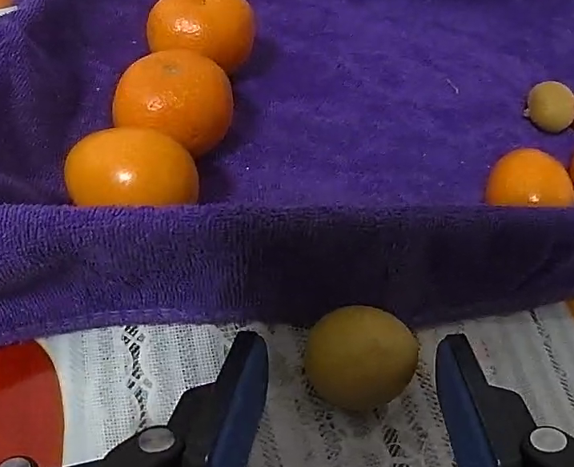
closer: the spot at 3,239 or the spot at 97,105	the spot at 3,239
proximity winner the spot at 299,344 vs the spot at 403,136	the spot at 299,344
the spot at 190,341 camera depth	13.0 cm
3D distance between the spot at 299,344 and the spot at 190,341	3.0 cm
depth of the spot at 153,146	12.9 cm
